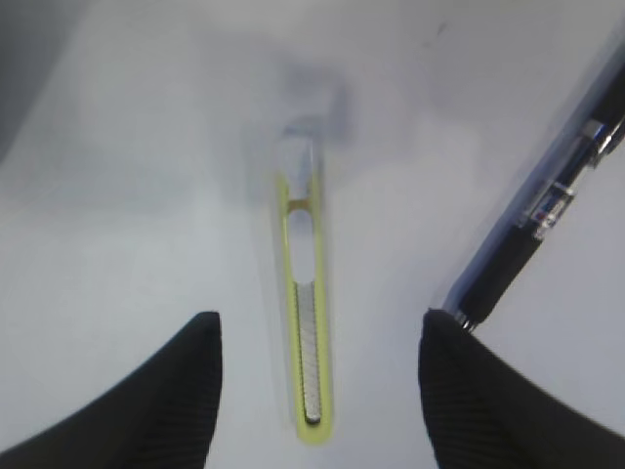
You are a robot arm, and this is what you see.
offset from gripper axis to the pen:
9.6 cm right, 3.9 cm up.
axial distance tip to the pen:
6.5 cm.
